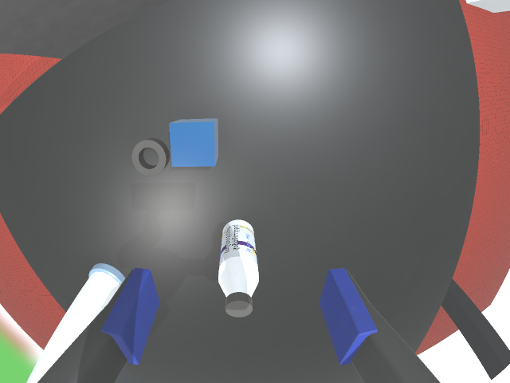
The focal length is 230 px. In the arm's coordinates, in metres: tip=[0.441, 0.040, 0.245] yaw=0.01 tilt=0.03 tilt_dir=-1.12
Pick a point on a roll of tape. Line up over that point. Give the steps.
Roll of tape: at (141, 160)
Spot straight below the gripper: (237, 155)
Gap right in the image: about -0.141 m
Gap up in the image: about -0.002 m
Image right, in the arm's axes = (cos(yaw), sin(yaw)) = (cos(0.01), sin(0.01)) = (1.000, 0.010)
Image up, in the arm's axes = (-sin(yaw), cos(yaw)) = (-0.010, 1.000)
Move = gap right * image right + gap up * image up = -0.141 * (1.000, 0.010) + (-0.002) * (-0.010, 1.000) = (-0.141, -0.003) m
Goal = tip + move = (0.441, 0.040) + (-0.141, -0.003) = (0.300, 0.037) m
Distance to move = sqrt((-0.141)^2 + (-0.003)^2) = 0.141 m
Lined up before the move (within 0.02 m)? 0.141 >= 0.02, so no
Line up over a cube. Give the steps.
Cube: at (194, 142)
Spot straight below the gripper: (237, 155)
Gap right in the image: about -0.052 m
Gap up in the image: about 0.030 m
Image right, in the arm's axes = (cos(yaw), sin(yaw)) = (cos(0.01), sin(0.01)) = (1.000, 0.010)
Image up, in the arm's axes = (-sin(yaw), cos(yaw)) = (-0.010, 1.000)
Move = gap right * image right + gap up * image up = -0.052 * (1.000, 0.010) + 0.030 * (-0.010, 1.000) = (-0.052, 0.029) m
Goal = tip + move = (0.441, 0.040) + (-0.052, 0.029) = (0.389, 0.069) m
Distance to move = sqrt((-0.052)^2 + 0.029^2) = 0.060 m
Lined up before the move (within 0.02 m)? 0.060 >= 0.02, so no
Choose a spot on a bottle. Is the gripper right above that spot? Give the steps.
Bottle: at (238, 267)
Spot straight below the gripper: (237, 155)
Gap right in the image: about 0.001 m
Gap up in the image: about -0.106 m
Image right, in the arm's axes = (cos(yaw), sin(yaw)) = (cos(0.01), sin(0.01)) = (1.000, 0.010)
Image up, in the arm's axes = (-sin(yaw), cos(yaw)) = (-0.010, 1.000)
Move = gap right * image right + gap up * image up = 0.001 * (1.000, 0.010) + (-0.106) * (-0.010, 1.000) = (0.002, -0.106) m
Goal = tip + move = (0.441, 0.040) + (0.002, -0.106) = (0.443, -0.066) m
Distance to move = sqrt(0.002^2 + (-0.106)^2) = 0.106 m
Lined up (within 0.02 m)? 0.106 >= 0.02, so no
